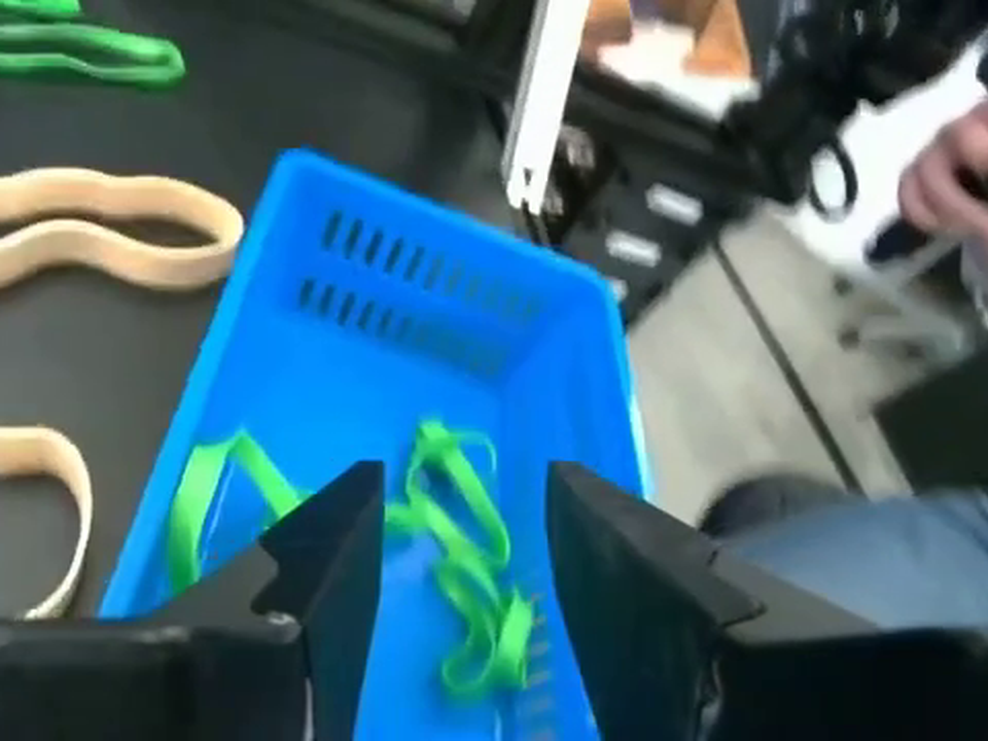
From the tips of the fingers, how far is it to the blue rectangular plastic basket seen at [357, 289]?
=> 12.6cm
